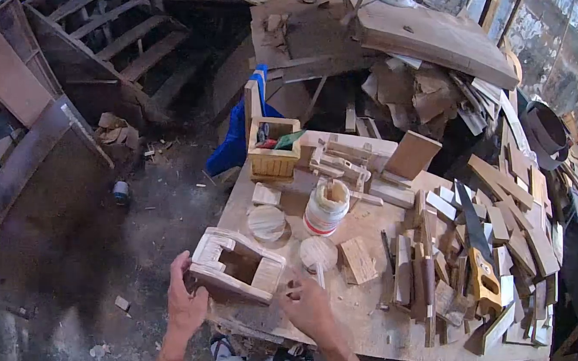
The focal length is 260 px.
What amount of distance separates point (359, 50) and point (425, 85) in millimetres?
279

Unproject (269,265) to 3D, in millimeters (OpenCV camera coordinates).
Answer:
(-35, 157, 471)

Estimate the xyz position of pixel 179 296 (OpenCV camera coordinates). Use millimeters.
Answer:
(-180, 192, 382)

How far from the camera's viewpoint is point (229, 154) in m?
0.808

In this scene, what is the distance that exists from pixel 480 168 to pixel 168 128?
1.934 metres

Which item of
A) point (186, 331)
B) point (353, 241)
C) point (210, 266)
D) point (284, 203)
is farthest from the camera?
point (284, 203)

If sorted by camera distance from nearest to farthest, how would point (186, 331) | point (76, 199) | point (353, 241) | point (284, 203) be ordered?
point (186, 331), point (353, 241), point (284, 203), point (76, 199)

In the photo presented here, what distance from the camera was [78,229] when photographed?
1.227 meters

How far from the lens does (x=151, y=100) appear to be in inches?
67.80

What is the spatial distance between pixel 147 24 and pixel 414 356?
2804 mm

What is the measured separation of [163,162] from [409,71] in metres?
1.632

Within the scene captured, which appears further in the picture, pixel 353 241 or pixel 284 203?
pixel 284 203

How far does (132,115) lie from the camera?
1.588 metres

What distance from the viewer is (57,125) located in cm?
106.3

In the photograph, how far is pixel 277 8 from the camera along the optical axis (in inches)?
54.13

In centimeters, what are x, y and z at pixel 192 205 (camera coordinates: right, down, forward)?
(-60.5, 15.4, 157.3)

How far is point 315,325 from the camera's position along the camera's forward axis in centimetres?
37.6

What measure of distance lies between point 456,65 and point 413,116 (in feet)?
0.903

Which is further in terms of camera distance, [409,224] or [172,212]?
[172,212]

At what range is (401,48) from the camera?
794 mm

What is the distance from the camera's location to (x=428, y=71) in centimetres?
82.5

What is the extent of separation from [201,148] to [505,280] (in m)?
1.907

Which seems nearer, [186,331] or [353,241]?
[186,331]
